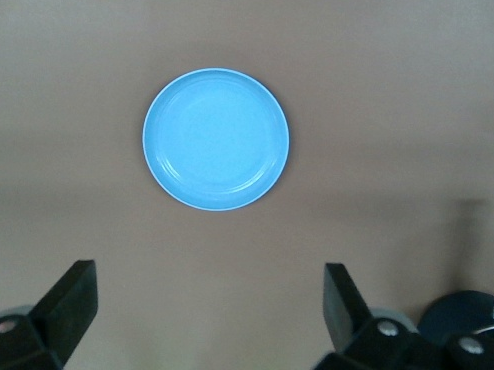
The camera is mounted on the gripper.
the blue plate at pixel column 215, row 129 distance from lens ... 0.537 m
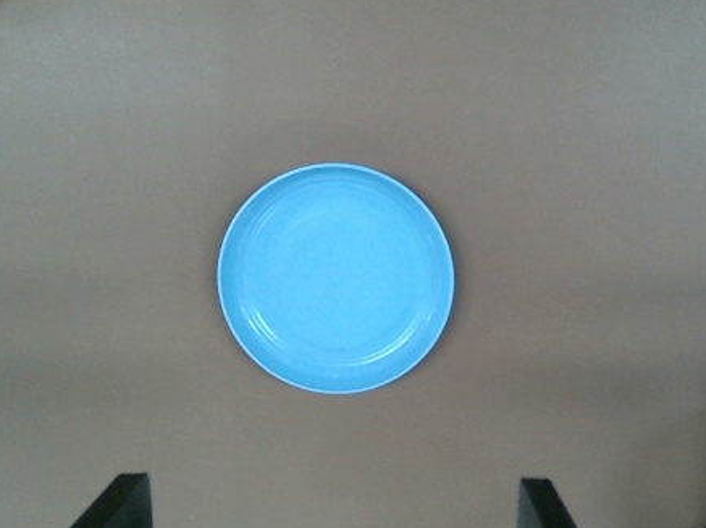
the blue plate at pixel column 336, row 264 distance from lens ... 0.537 m
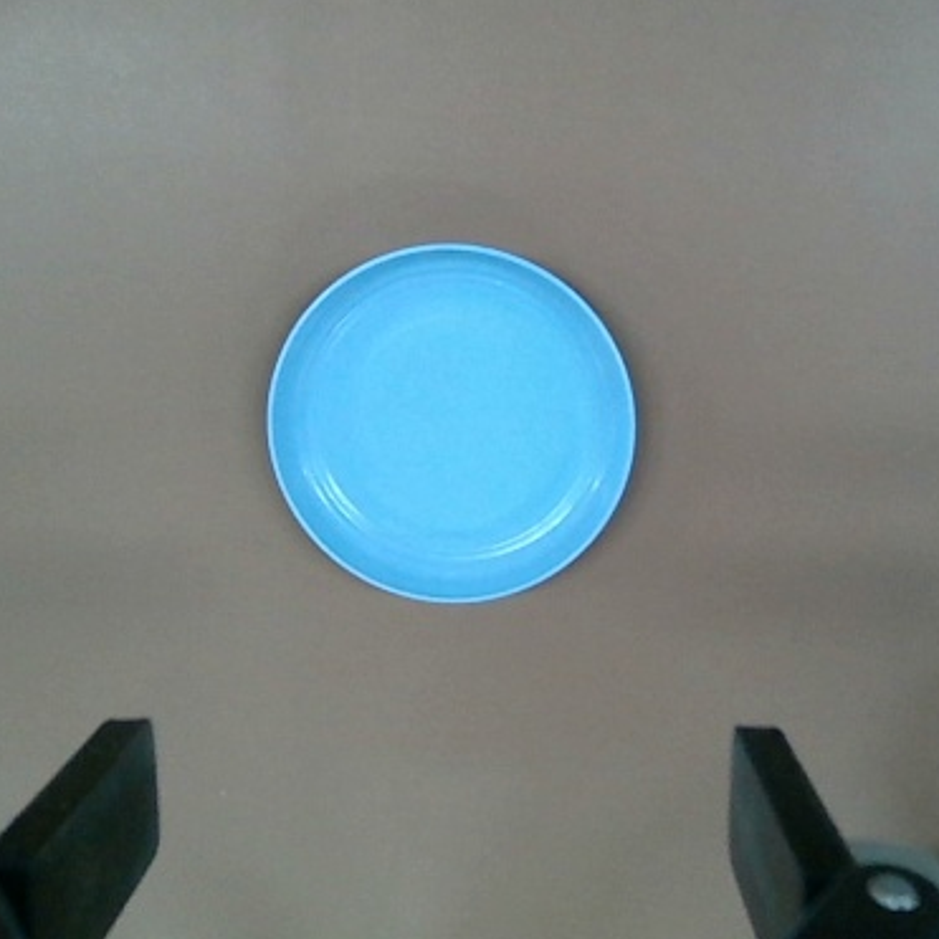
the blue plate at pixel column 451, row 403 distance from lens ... 0.541 m
